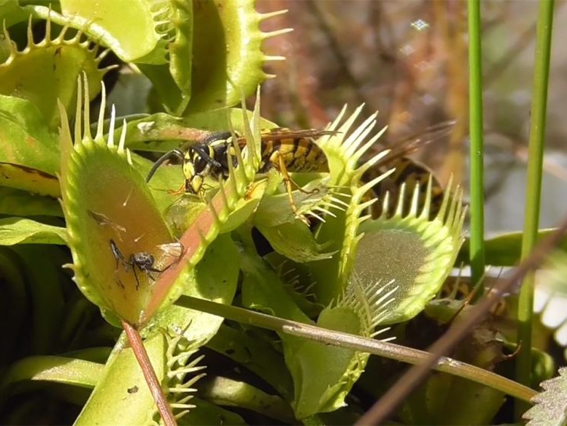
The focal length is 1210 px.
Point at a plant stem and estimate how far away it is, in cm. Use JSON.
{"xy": [357, 344], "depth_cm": 9.8}
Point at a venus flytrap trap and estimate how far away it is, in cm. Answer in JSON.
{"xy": [46, 69], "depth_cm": 11.7}
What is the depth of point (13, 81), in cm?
11.7
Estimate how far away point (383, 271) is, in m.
0.12
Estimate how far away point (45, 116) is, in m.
0.12
